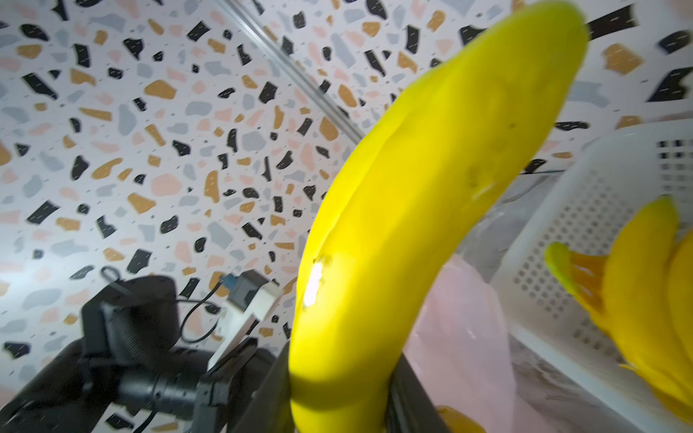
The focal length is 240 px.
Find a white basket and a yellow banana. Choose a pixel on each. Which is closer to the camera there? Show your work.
White basket: at (590, 187), depth ≈ 29.1 cm
Yellow banana: at (467, 123), depth ≈ 5.4 cm
Compare the depths: 5.4 < 29.1
Closer to the camera: yellow banana
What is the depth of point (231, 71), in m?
0.611
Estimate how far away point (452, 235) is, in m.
0.063
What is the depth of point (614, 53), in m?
0.282
